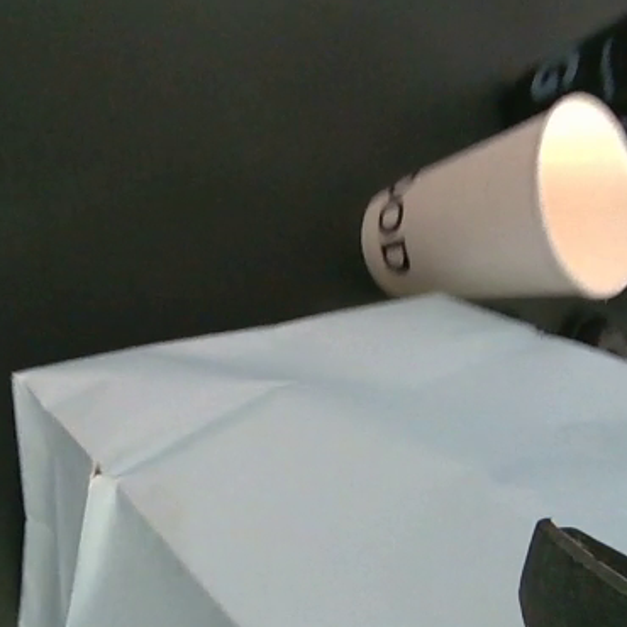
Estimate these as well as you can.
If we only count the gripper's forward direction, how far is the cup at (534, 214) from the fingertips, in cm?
19 centimetres.
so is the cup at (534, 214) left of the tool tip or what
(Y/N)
N.
